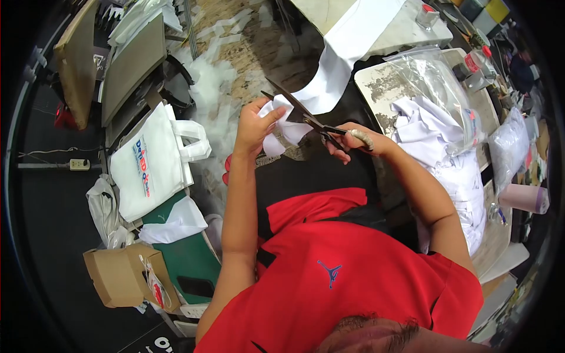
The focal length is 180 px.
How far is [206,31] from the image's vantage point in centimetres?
136.3

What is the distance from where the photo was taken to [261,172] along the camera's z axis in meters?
0.662

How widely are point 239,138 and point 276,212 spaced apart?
0.850 feet

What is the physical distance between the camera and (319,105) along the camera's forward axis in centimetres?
49.0

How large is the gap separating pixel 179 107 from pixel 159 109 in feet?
2.711

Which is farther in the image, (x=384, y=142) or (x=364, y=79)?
(x=364, y=79)

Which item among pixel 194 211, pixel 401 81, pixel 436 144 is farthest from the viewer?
pixel 194 211

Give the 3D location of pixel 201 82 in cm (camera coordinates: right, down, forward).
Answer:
(-72.6, -80.0, 135.7)

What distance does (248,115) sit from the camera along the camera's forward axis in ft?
1.072

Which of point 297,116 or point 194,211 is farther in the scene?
point 194,211

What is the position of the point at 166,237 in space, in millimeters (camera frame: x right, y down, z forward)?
(-410, 229, 515)

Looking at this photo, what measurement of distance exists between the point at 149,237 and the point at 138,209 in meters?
0.122

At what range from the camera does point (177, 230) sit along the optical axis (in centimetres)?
50.6

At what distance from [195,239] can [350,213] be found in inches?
18.38

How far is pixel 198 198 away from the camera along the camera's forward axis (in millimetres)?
1421

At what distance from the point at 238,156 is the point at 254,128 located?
0.218ft

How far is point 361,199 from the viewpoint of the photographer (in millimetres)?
459

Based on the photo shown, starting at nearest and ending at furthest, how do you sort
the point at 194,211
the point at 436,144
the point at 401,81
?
1. the point at 436,144
2. the point at 401,81
3. the point at 194,211

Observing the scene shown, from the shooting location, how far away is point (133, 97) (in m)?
0.589

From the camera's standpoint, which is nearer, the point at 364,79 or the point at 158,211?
the point at 364,79

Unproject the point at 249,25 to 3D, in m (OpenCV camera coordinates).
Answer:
(-0.312, -1.363, 1.258)

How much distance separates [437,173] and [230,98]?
54.92 inches

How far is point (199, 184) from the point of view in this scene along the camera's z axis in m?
1.326
